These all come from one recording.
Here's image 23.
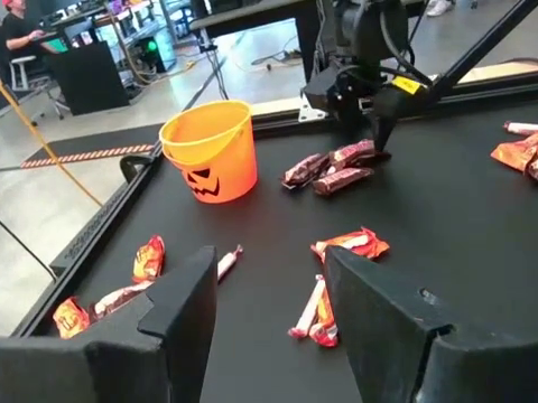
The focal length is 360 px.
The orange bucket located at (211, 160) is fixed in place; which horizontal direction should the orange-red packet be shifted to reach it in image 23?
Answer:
left
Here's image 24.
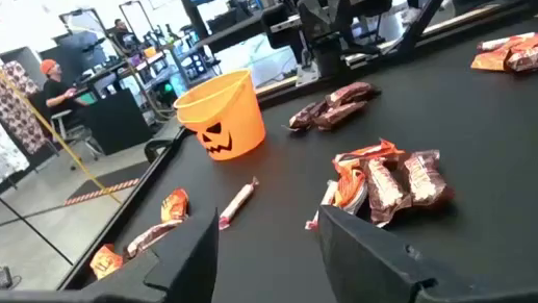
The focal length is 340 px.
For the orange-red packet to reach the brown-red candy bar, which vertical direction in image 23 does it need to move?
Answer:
up
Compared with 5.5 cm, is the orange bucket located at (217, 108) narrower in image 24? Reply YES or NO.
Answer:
NO
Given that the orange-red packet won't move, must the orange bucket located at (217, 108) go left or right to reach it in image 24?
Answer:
left
